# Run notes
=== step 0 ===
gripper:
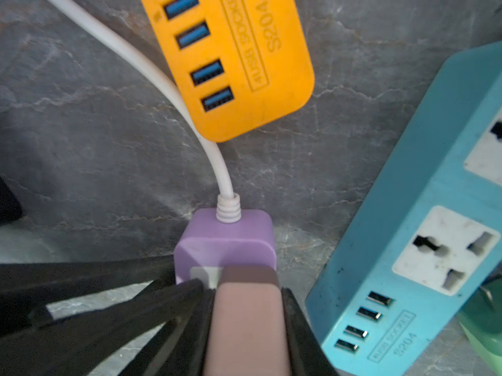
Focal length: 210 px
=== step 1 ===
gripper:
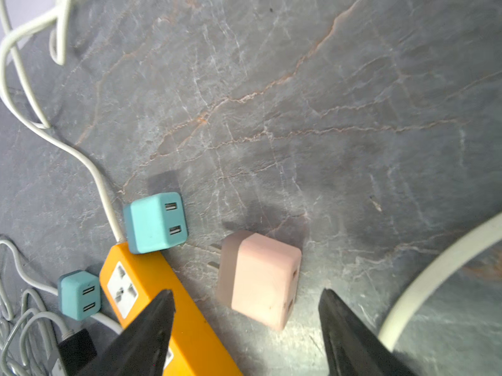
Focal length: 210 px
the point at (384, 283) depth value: 11.5 cm.
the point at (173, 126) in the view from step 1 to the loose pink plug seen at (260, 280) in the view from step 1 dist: 13.9 cm.
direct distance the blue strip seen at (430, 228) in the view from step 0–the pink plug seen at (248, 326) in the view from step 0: 8.5 cm.
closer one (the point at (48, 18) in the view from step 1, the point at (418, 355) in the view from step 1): The point at (418, 355) in the view from step 1.
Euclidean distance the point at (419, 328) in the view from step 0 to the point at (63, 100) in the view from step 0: 21.4 cm.
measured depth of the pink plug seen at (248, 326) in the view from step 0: 7.1 cm.
